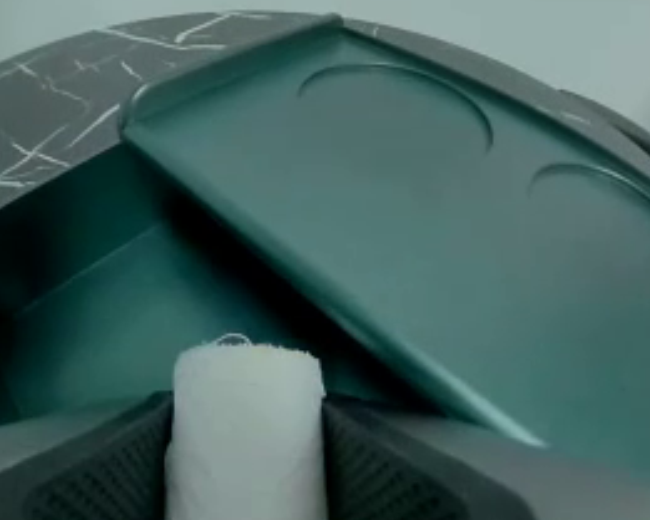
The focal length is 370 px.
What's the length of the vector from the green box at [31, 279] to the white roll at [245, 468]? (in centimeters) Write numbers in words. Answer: eleven centimetres
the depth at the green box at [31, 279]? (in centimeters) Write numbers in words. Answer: twelve centimetres
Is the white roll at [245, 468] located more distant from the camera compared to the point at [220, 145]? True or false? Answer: false
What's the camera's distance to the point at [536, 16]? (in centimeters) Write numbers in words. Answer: fifty-seven centimetres
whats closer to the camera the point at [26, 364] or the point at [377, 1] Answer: the point at [26, 364]
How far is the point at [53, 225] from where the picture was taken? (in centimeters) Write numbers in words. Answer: twelve centimetres
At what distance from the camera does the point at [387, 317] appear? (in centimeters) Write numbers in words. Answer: ten centimetres
